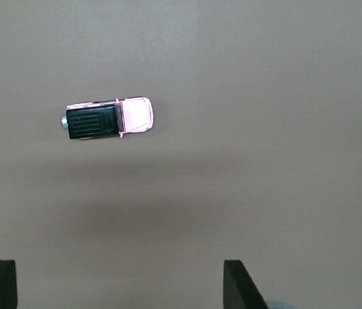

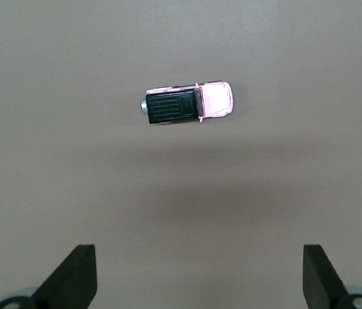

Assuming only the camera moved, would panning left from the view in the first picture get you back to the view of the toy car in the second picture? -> yes
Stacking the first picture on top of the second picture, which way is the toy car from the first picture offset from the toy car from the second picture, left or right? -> left
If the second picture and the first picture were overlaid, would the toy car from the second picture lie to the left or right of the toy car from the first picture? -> right
